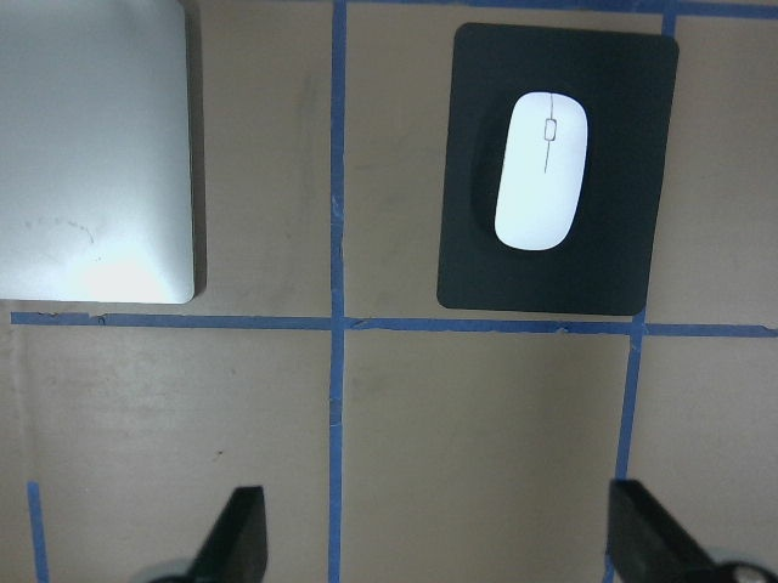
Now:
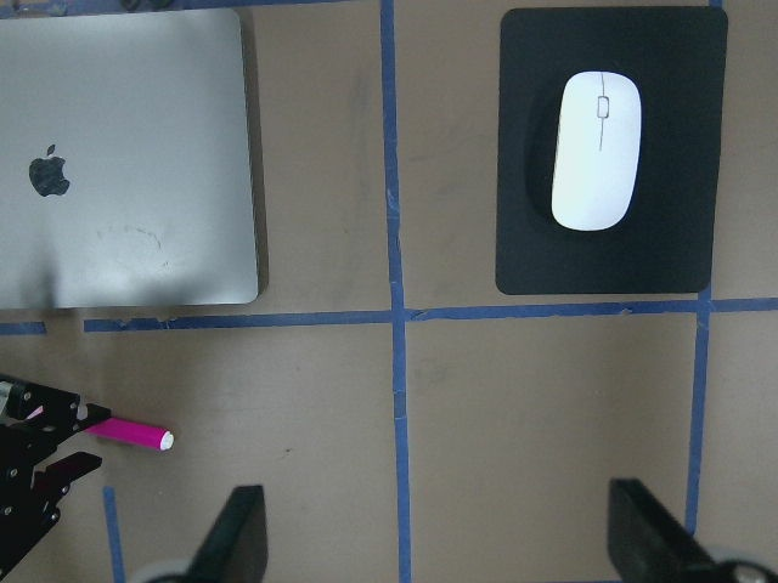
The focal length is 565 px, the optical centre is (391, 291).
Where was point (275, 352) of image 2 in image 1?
[210, 355]
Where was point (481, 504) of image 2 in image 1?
[412, 511]
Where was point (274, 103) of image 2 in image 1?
[218, 101]
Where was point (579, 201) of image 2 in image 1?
[522, 220]
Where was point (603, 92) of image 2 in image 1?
[551, 115]
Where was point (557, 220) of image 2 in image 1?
[499, 238]
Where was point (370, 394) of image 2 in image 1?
[306, 400]
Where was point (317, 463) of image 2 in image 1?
[250, 466]
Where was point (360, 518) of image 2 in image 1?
[291, 521]
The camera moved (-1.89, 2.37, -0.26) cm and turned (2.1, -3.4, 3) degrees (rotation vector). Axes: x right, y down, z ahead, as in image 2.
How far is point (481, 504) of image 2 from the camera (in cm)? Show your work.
Same point in image 1: (412, 511)
Lens distortion: small
Without the rotation = (412, 511) rotated by (-2.1, 3.4, -3) degrees = (459, 534)
Disparity in y = 534 - 504 = 30 px
Pixels from centre = 534 - 291 = 243 px
Depth = (focal length * move down - pixels from centre * move ahead) / disparity = (565 * 2.37 - 243 * (-0.26)) / 30 = (1339.05 - (-63.18)) / 30 = 1402.23 / 30 = 46.7 cm
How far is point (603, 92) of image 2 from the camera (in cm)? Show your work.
Same point in image 1: (551, 115)
Lens distortion: small
Without the rotation = (551, 115) rotated by (-2.1, 3.4, -3) degrees = (577, 125)
Disparity in y = 125 - 92 = 33 px
Pixels from centre = 125 - 291 = -166 px
Depth = (focal length * move down - pixels from centre * move ahead) / disparity = (565 * 2.37 - (-166) * (-0.26)) / 33 = (1339.05 - 43.16) / 33 = 1295.89 / 33 = 39.3 cm
